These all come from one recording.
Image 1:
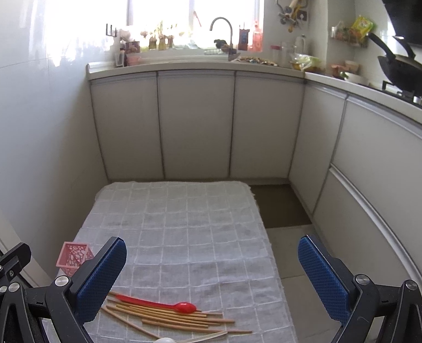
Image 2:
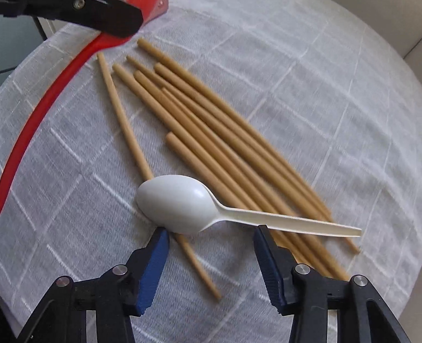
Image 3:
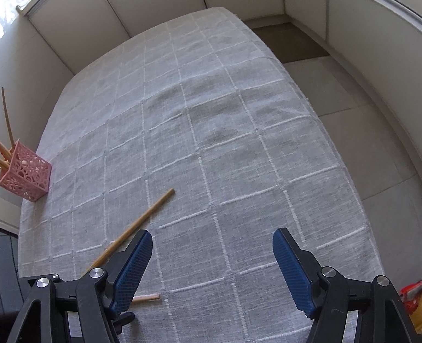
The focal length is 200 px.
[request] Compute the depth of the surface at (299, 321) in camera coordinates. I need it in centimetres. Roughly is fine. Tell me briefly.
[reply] It's 13 centimetres away.
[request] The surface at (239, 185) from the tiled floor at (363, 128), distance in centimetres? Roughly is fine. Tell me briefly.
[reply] Around 55 centimetres, point to point.
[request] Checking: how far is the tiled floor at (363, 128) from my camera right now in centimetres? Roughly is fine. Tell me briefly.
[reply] That's 49 centimetres.
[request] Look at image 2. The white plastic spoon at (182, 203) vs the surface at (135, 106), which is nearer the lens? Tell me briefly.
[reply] Looks like the white plastic spoon at (182, 203).
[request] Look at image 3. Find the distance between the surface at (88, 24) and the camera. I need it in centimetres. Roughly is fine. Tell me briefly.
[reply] Roughly 63 centimetres from the viewpoint.
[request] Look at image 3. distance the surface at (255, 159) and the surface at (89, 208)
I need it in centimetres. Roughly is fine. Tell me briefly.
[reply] Just about 22 centimetres.
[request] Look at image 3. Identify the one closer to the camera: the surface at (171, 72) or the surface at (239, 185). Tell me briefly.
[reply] That would be the surface at (239, 185).
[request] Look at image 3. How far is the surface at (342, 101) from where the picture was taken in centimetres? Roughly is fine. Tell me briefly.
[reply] I'd say 55 centimetres.
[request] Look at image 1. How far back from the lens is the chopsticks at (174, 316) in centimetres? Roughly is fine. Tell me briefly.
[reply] 34 centimetres from the camera.
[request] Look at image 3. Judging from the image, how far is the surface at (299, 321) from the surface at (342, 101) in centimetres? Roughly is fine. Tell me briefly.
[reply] About 67 centimetres, straight-line.
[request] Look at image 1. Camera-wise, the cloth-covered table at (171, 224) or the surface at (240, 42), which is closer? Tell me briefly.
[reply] Should be the cloth-covered table at (171, 224).
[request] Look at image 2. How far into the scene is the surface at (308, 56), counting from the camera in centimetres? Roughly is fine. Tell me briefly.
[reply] About 19 centimetres.
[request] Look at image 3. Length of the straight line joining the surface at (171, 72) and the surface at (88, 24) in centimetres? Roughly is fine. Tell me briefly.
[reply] Straight line: 77 centimetres.
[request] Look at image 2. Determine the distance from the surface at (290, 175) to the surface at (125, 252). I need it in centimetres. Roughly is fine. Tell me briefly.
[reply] approx 12 centimetres
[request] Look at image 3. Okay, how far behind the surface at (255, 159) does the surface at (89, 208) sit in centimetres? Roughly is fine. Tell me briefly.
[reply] The gap is 4 centimetres.
